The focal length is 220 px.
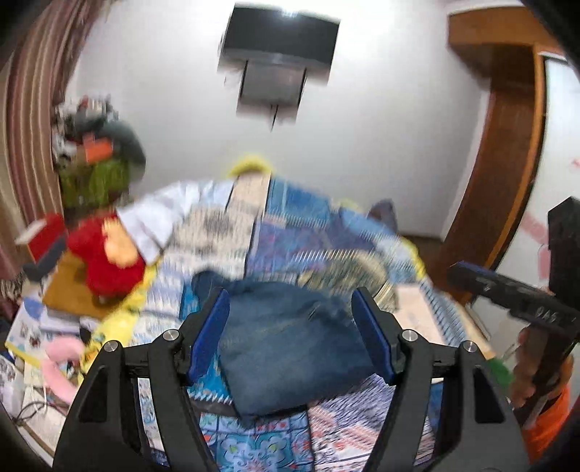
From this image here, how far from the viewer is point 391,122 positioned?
1.472 meters

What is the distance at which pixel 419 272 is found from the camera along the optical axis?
636mm

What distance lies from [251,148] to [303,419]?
1.548 meters

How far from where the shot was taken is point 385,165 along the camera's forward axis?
5.451 ft

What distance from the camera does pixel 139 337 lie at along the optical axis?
0.279 m

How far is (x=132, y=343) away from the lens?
262mm

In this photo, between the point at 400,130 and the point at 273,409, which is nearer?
the point at 273,409

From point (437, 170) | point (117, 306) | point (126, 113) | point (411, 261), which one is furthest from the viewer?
point (437, 170)

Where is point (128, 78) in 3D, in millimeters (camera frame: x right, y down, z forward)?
(-1190, -1141, 1010)

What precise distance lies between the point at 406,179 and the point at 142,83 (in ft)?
7.496

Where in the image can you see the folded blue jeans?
(290, 344)

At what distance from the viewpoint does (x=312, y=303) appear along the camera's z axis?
358 millimetres

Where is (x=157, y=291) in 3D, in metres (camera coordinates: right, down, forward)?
(-0.263, 0.114, 0.378)

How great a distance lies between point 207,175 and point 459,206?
248.5 cm

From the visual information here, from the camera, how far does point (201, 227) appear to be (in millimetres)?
627

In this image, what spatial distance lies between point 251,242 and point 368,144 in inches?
53.87

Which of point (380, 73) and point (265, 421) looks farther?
point (380, 73)

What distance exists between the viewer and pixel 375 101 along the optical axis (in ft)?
4.510
